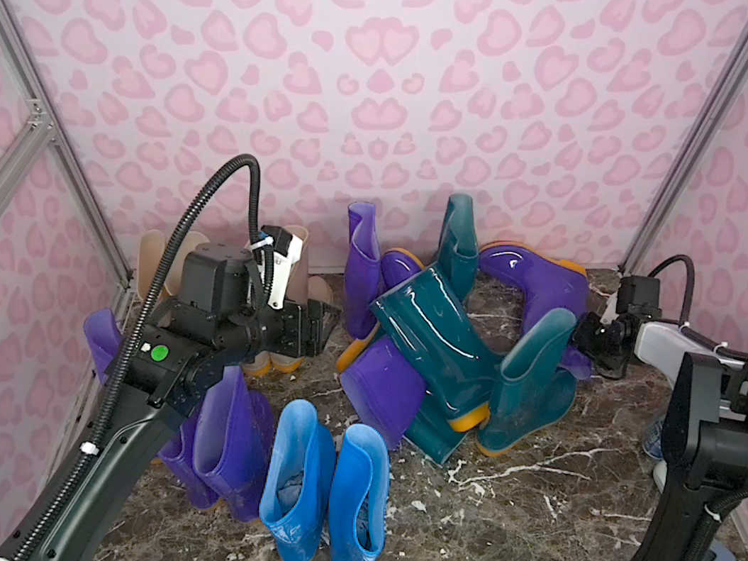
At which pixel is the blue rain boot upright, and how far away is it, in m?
(298, 440), 0.768 m
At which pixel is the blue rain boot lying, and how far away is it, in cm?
(363, 468), 65.8 cm
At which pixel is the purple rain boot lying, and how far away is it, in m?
(369, 274), 0.907 m
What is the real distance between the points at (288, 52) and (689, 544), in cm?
91.0
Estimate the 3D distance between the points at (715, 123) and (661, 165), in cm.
12.1
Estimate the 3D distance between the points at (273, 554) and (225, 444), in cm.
27.0
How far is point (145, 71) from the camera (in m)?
0.92
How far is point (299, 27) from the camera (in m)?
0.88
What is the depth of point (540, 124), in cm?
100.1
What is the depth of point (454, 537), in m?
0.85
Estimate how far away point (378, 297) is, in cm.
93.3
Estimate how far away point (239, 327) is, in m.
0.56
